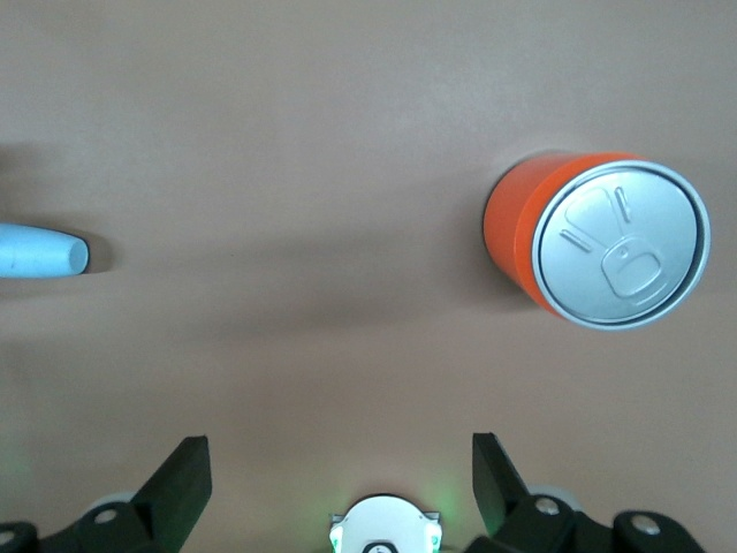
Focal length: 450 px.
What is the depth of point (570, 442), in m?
0.70
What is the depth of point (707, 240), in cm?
40.6
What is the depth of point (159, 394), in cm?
72.3
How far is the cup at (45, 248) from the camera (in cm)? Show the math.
True size ≈ 6.9 cm
Opposite edges: (45, 228), (45, 278)
Size in pixels = 278 - 228 = 50 px
Depth = focal length × true size / size in pixels = 450 × 6.9 / 50 = 62.1 cm
